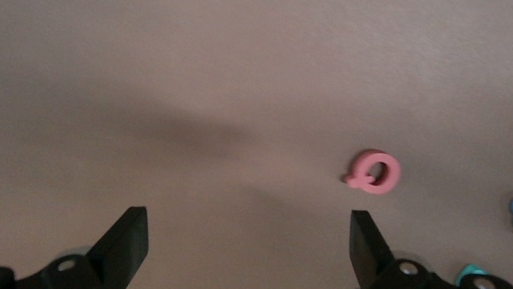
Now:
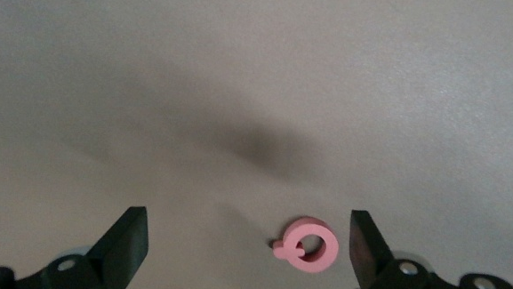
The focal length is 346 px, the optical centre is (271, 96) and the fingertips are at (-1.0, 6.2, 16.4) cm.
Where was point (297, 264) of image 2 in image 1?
[368, 189]
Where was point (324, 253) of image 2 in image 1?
[388, 175]
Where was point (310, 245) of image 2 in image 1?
[375, 173]
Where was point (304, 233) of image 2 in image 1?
[371, 162]
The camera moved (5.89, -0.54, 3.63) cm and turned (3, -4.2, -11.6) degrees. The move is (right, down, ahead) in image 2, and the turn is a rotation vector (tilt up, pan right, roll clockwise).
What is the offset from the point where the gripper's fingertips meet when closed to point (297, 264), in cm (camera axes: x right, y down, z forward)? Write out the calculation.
Match in image 1: (368, 189)
Lens distortion: small
Corrected for the turn = (368, 189) rotated by (-3, 4.2, 11.6) degrees = (374, 232)
Shift in x = 374 - 297 = 77 px
Pixels from centre = 374 - 271 = 103 px
Depth = (focal length * move right - pixels from centre * move ahead) / shift = (346 * 5.89 - 103 * 3.63) / 77 = (2037.94 - 373.89) / 77 = 1664.05 / 77 = 21.6 cm
Right of the camera = (x - centre x) * depth / focal length = (297 - 271) * 21.6 / 346 = 1.6 cm
Down from the camera = (y - centre y) * depth / focal length = (264 - 96) * 21.6 / 346 = 10.5 cm
Offset = (right, down, depth) - fingertips = (1.6, 10.5, 21.6) - (-1.0, 6.2, 16.4) = (2.6, 4.3, 5.2) cm
Would closing now pinch that exact spot? no
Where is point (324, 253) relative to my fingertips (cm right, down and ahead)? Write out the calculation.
Match in image 1: (388, 175)
Lens distortion: small
Corrected for the turn = (388, 175) rotated by (-3, 4.2, 11.6) degrees = (398, 222)
Shift in x = 398 - 324 = 74 px
Pixels from centre = 398 - 271 = 127 px
Depth = (focal length * move right - pixels from centre * move ahead) / shift = (346 * 5.89 - 127 * 3.63) / 74 = (2037.94 - 461.01) / 74 = 1576.93 / 74 = 21.3 cm
Right of the camera = (x - centre x) * depth / focal length = (324 - 271) * 21.3 / 346 = 3.3 cm
Down from the camera = (y - centre y) * depth / focal length = (253 - 96) * 21.3 / 346 = 9.7 cm
Offset = (right, down, depth) - fingertips = (3.3, 9.7, 21.3) - (-1.0, 6.2, 16.4) = (4.3, 3.5, 4.9) cm
Would closing now pinch that exact spot? no
